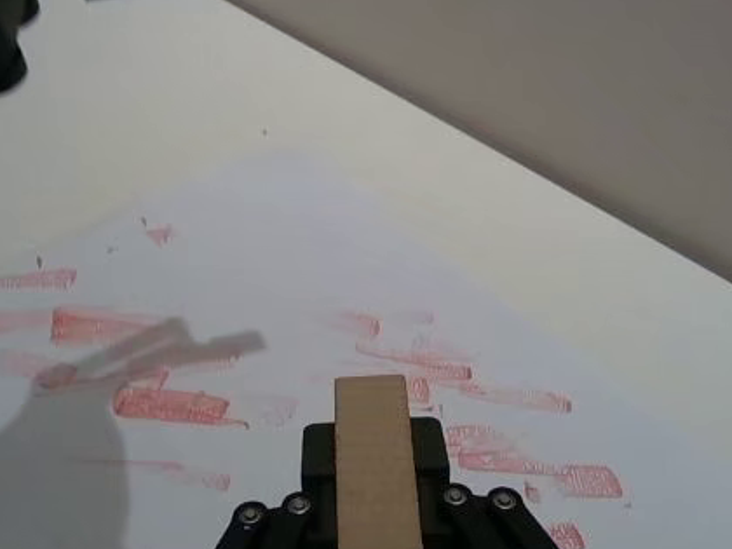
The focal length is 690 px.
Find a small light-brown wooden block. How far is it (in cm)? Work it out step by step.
Location: (377, 481)
Endpoints: (337, 481), (415, 477)
Size in the image = √((415 - 337)² + (481 - 477)²) = 78 px
Real size ≈ 1.7 cm
Depth = focal length · real size / size in the image = 690 · 1.7 / 78 = 15.0 cm
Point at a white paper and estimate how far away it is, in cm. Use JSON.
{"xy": [276, 274], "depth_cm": 30.1}
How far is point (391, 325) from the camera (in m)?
0.285
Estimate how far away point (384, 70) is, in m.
0.431
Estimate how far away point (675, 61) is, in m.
0.306
